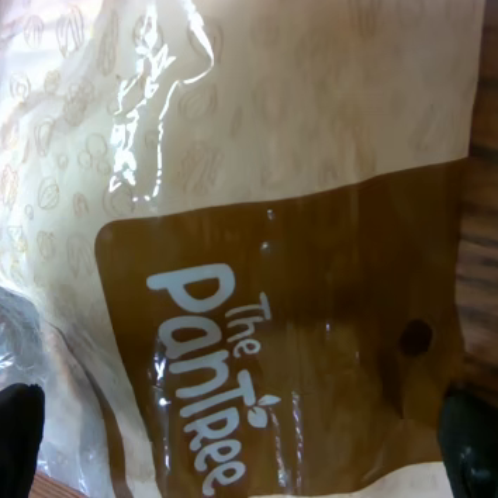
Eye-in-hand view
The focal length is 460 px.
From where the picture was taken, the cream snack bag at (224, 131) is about 66 millimetres away.
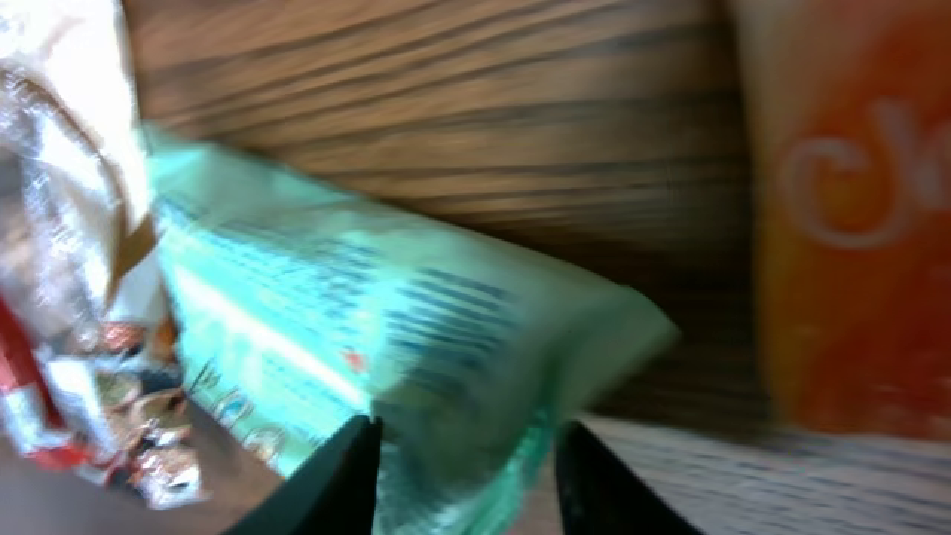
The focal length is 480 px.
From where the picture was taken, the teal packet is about 110 millimetres away.
